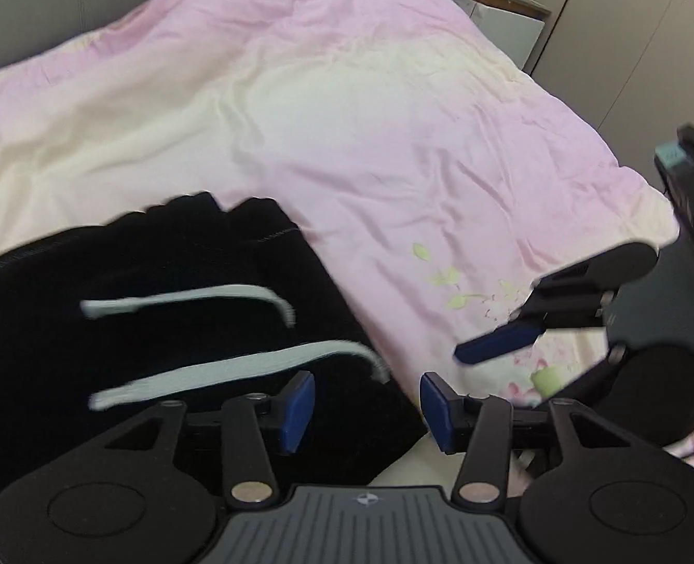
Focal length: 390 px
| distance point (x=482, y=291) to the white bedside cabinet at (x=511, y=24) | 1397 millimetres |
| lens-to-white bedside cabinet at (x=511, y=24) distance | 1149 millimetres |
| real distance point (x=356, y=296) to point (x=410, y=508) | 255 millimetres |
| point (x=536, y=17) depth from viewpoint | 1219 millimetres |
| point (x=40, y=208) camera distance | 280 millimetres |
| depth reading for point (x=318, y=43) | 529 millimetres |
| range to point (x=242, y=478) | 64 millimetres |
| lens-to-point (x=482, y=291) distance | 325 millimetres |
